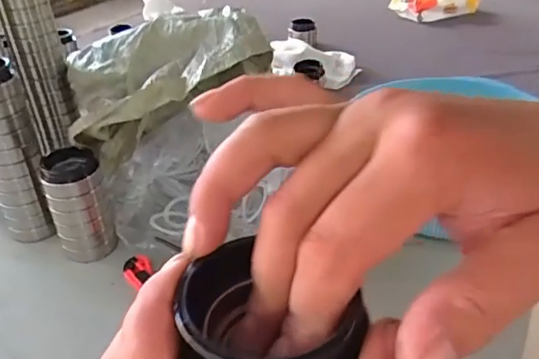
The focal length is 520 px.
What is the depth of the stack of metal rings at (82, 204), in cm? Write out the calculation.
Endpoints: (61, 148), (95, 261)
Actual span ≈ 14.5 cm
Span in the image = √((95 − 61)² + (261 − 148)²) = 118 px
Depth = focal length × actual span / span in the image = 520 × 14.5 / 118 = 63.9 cm
